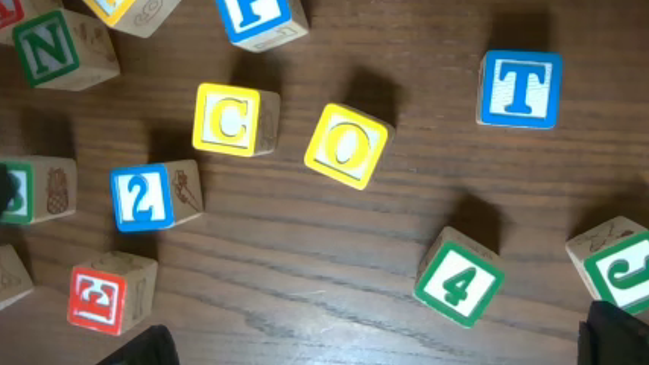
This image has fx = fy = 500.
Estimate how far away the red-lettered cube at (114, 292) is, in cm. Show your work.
True size ≈ 4.0 cm
Edge pixels: (70, 284), (152, 300)
Size in the image = √((152 - 70)² + (300 - 284)²) = 84 px
Depth = focal length · true size / size in the image = 500 · 4.0 / 84 = 23.8 cm
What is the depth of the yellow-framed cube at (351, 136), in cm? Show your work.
True size ≈ 3.1 cm
Edge pixels: (333, 178), (362, 113)
Size in the image = √((362 - 333)² + (178 - 113)²) = 71 px
Depth = focal length · true size / size in the image = 500 · 3.1 / 71 = 21.8 cm
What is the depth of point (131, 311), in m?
0.248
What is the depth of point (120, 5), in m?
0.222
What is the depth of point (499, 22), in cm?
22.7
